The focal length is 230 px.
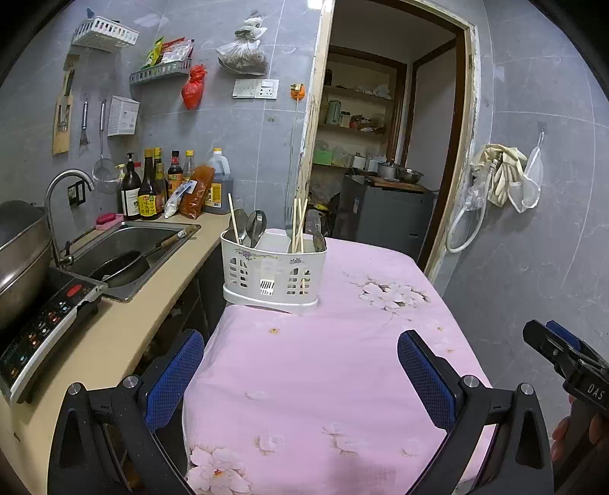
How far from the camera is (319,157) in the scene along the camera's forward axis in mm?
1894

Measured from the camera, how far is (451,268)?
1.043 metres

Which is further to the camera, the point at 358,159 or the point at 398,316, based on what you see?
the point at 358,159

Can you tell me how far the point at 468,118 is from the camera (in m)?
0.701

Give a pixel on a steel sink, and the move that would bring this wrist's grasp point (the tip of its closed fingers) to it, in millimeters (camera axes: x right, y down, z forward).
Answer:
[129,243], offset (-608, -111, 542)

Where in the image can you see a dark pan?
[122,268]

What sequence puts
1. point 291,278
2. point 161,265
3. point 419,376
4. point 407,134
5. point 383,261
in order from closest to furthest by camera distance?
point 419,376 < point 291,278 < point 161,265 < point 383,261 < point 407,134

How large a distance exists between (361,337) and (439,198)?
0.985 metres

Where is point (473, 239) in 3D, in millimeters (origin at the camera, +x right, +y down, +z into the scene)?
(822, -124, 889)

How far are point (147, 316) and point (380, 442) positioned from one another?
1.352ft

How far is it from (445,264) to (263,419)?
1.140 m

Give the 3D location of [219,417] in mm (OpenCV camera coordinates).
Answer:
(-97, 181, 224)

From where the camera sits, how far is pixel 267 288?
1.341ft

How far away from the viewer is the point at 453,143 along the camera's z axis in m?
0.841

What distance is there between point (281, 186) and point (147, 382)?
91.0 cm

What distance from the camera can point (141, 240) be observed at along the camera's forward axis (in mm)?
681

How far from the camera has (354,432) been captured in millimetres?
227

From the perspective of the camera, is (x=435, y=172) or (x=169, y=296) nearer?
(x=169, y=296)

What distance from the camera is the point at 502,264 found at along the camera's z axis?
0.693m
